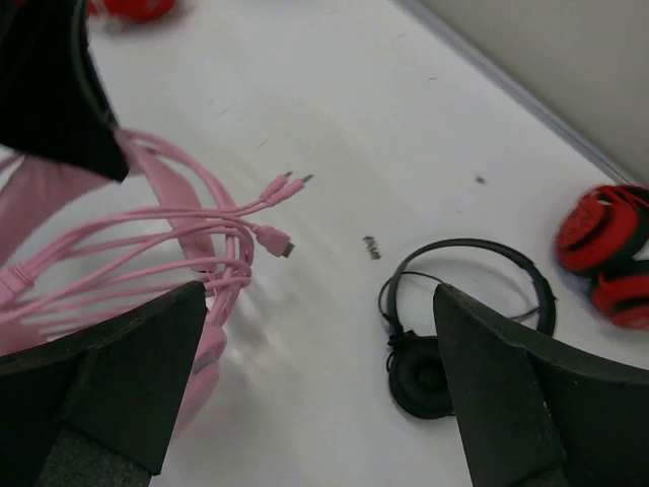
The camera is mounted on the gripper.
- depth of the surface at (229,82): 488 mm
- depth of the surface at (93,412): 81 mm
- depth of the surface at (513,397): 84 mm
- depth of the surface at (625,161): 531 mm
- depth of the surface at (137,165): 258 mm
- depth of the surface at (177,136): 449 mm
